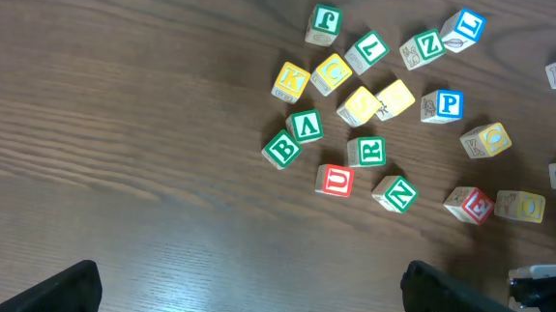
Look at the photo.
[request] Identify whether the block @ (464,26) is left or right of the gripper in the image.
[reply] Aligning the TCP with the block @ (464,26) requires a shift to the right.
[request] The cube @ (336,176): left or right of the hand?
[reply] Aligning the TCP with the cube @ (336,176) requires a shift to the right.
[request] What's the camera depth reading for the cube @ (336,176), in centimeters? Round it.
[reply] In camera coordinates, the cube @ (336,176) has a depth of 33 cm.
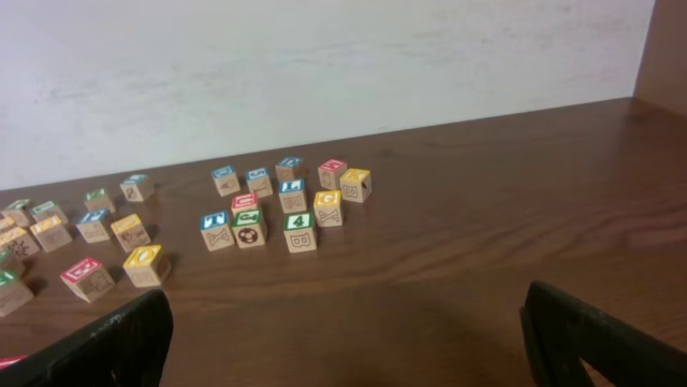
[request] Identify whether the cube @ (298,229) is left or right of the gripper in the image.
[reply] Aligning the TCP with the cube @ (298,229) requires a shift to the left.
[request] The block @ (87,278): left or right of the hand?
[reply] Aligning the TCP with the block @ (87,278) requires a shift to the left.
[request] What's the camera depth reading for the block @ (87,278), in centimeters? Round it.
[reply] In camera coordinates, the block @ (87,278) has a depth of 34 cm.
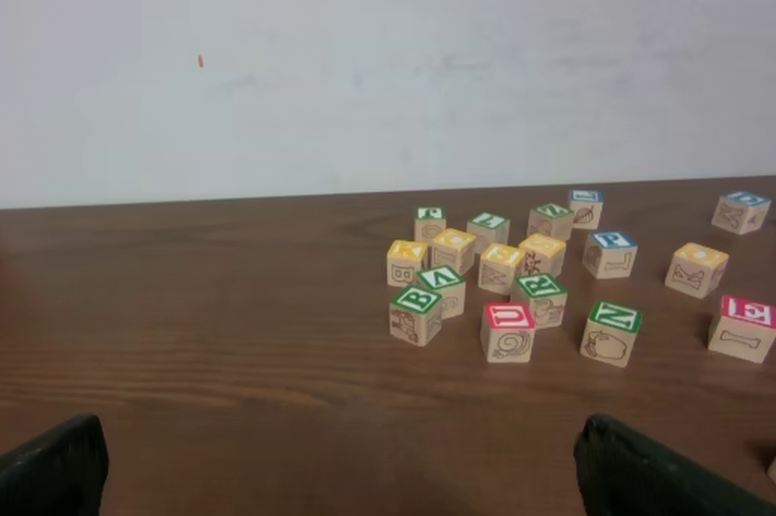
[request] Identify whether the block @ (698,267) is left or right of the gripper in the image.
[reply] Aligning the TCP with the block @ (698,267) requires a shift to the right.
[request] The cube @ (745,327): left or right of the hand?
[reply] Aligning the TCP with the cube @ (745,327) requires a shift to the right.
[request] What's the camera depth reading for the block @ (698,267), in centimeters? Round it.
[reply] In camera coordinates, the block @ (698,267) has a depth of 38 cm.
